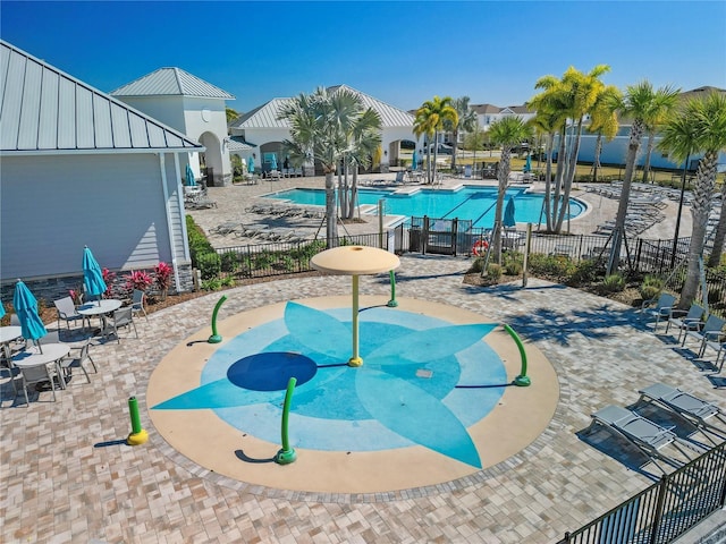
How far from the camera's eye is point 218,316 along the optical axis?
1547 cm

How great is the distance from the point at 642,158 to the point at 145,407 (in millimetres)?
66153

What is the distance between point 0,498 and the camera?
796 cm

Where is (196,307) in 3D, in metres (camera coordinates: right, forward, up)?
(-5.52, 16.14, -1.19)

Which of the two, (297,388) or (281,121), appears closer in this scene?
(297,388)

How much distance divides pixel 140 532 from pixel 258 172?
49.0 meters

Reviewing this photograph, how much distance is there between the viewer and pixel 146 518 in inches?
297

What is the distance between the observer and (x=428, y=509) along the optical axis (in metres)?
7.69

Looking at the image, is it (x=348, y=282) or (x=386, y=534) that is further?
(x=348, y=282)

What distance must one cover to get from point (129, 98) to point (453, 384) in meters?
38.7

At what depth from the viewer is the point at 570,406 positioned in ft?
34.3

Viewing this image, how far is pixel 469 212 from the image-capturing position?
36.8 metres

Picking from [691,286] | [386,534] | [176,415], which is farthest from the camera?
[691,286]

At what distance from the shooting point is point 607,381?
1141 centimetres

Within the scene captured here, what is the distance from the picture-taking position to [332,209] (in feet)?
73.1

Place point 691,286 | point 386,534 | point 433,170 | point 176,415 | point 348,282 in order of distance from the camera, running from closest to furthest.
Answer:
point 386,534 < point 176,415 < point 691,286 < point 348,282 < point 433,170

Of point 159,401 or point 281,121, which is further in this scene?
point 281,121

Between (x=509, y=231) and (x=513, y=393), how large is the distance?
48.1 feet

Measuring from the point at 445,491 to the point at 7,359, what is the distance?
1083cm

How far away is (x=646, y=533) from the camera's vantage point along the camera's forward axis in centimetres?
686

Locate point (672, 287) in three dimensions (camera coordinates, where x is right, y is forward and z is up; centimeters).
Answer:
(1107, 1741, -55)

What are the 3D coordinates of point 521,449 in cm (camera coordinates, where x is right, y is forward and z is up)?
(297, 912, -333)

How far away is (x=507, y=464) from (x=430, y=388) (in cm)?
292
